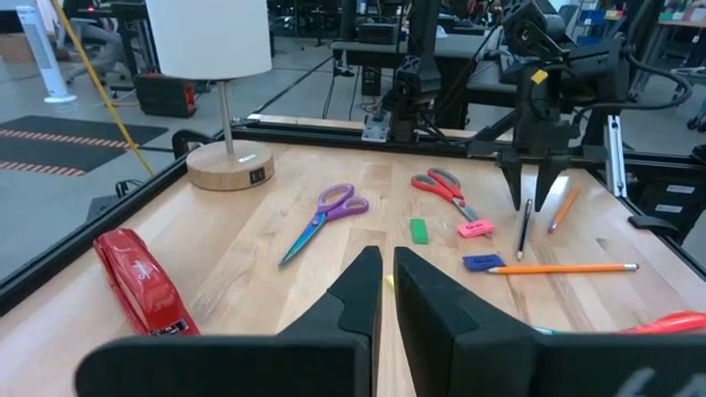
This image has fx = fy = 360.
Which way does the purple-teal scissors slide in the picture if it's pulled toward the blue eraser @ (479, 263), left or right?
right

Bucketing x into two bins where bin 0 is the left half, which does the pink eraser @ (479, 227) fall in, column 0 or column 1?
column 1

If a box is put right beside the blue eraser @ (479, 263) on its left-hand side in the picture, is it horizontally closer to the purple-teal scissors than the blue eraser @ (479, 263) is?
yes

